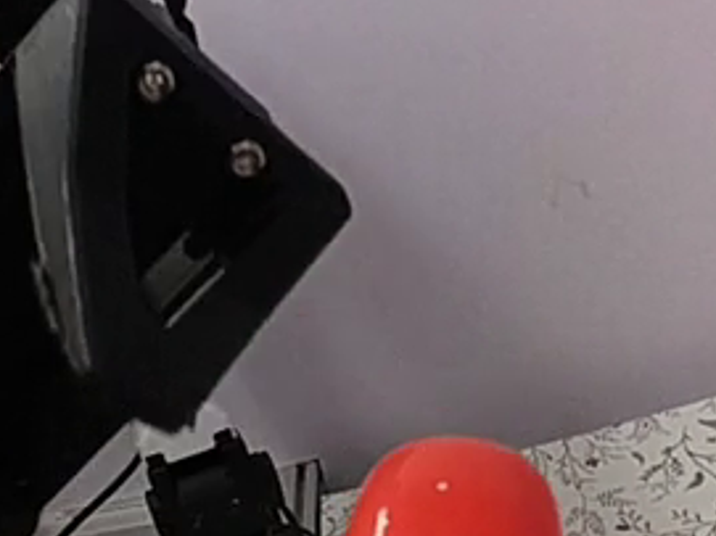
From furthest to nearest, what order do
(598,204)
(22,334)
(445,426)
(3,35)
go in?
(445,426), (598,204), (3,35), (22,334)

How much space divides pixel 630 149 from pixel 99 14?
27.55 inches

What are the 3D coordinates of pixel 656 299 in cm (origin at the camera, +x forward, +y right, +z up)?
(81.1, 27.9, -3.1)

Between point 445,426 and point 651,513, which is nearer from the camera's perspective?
point 651,513

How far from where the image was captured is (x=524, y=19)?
73.7 cm

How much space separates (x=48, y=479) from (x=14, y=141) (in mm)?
80

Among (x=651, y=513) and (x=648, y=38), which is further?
(x=648, y=38)

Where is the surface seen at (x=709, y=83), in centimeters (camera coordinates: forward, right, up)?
(75.6, 31.5, 16.6)

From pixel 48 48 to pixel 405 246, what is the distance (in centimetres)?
66.1

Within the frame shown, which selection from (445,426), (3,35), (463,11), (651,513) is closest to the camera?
(3,35)

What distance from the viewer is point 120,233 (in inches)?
4.51

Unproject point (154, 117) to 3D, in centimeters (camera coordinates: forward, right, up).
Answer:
(14.6, -3.4, 2.5)

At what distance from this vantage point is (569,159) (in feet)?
2.54

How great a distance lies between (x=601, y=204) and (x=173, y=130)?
26.94 inches

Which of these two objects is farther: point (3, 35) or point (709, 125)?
point (709, 125)

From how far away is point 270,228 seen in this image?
0.478 ft

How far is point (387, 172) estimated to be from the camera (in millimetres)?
773

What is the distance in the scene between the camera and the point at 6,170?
161mm

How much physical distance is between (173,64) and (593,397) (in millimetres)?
752

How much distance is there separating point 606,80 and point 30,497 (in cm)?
66.8

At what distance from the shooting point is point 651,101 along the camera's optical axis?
76.0 cm

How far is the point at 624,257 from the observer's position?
799mm

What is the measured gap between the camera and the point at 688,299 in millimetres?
812
